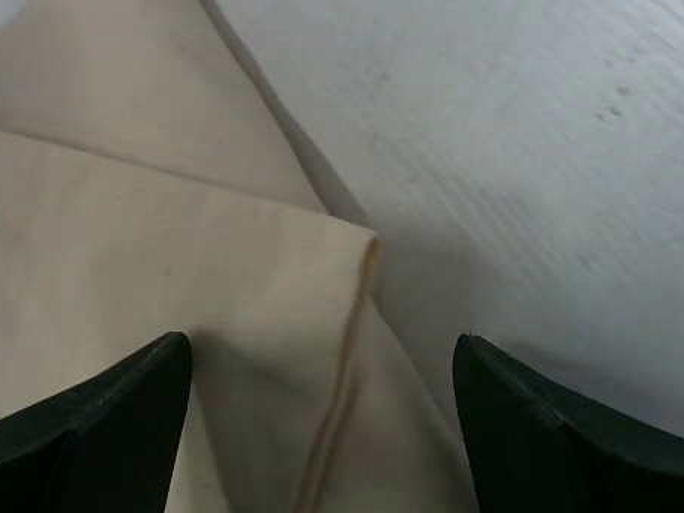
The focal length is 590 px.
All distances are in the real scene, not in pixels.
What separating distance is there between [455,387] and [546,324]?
2.9 cm

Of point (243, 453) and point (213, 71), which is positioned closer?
point (243, 453)

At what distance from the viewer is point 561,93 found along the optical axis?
142 millimetres

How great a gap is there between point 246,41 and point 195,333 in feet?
0.340

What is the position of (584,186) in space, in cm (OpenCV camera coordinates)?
(5.7, -1.7, 14.1)

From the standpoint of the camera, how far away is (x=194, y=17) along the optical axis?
0.187m

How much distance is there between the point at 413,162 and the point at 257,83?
6.7 centimetres

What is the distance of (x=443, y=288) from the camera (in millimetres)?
166

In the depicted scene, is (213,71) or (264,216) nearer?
(264,216)

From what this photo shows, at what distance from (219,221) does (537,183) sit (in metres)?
0.083

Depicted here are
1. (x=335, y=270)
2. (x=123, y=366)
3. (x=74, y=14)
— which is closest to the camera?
(x=123, y=366)

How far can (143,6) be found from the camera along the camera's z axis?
0.617 feet

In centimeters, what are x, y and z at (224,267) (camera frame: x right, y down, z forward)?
(-3.2, 0.3, 15.8)

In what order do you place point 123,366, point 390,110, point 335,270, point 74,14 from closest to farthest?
point 123,366 → point 335,270 → point 390,110 → point 74,14

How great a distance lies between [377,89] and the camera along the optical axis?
17.2 cm

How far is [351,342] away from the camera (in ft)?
0.474

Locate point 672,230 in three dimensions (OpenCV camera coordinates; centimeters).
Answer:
(7.3, -0.6, 13.1)

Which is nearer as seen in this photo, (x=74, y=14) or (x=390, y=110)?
(x=390, y=110)

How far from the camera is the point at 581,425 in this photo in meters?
0.085

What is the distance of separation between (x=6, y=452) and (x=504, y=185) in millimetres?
124

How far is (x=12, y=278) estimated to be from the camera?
0.673ft

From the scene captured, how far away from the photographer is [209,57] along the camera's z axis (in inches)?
7.18

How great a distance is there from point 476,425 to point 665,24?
94 millimetres
